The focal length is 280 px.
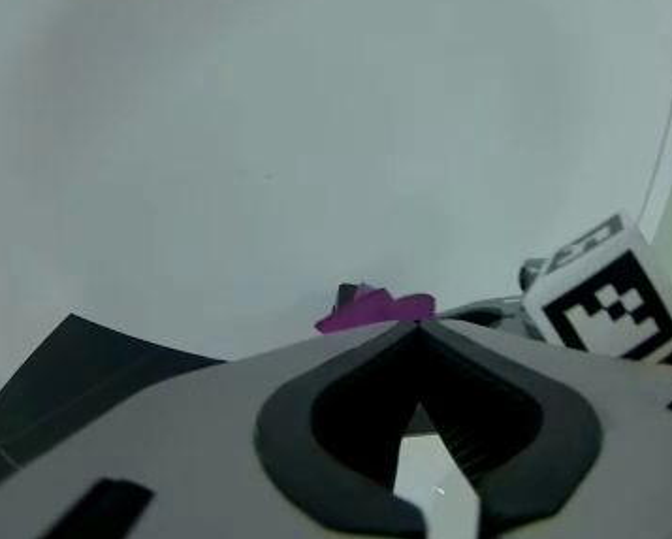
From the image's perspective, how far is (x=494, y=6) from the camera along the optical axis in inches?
7.69

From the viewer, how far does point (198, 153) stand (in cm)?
30.0

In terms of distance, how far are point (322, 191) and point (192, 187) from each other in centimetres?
15.2

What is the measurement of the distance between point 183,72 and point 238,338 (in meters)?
0.351

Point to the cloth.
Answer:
(373, 308)

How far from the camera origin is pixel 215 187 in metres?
0.320

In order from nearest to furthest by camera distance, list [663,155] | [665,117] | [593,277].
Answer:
[593,277] → [665,117] → [663,155]

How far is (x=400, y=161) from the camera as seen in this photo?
0.984 ft

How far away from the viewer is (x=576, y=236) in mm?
366

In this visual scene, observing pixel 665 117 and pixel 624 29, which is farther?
pixel 665 117

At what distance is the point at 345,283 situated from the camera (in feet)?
1.268

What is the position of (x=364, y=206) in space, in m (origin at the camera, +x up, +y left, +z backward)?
(0.073, -0.032, -0.330)

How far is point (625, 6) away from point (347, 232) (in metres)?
0.562

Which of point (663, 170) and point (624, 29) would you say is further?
point (663, 170)

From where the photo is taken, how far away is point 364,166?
0.304 metres

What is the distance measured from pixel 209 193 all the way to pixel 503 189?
1.204 feet

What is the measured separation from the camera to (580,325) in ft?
0.329

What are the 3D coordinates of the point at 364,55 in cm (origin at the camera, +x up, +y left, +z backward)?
(21.8, -1.8, -24.0)
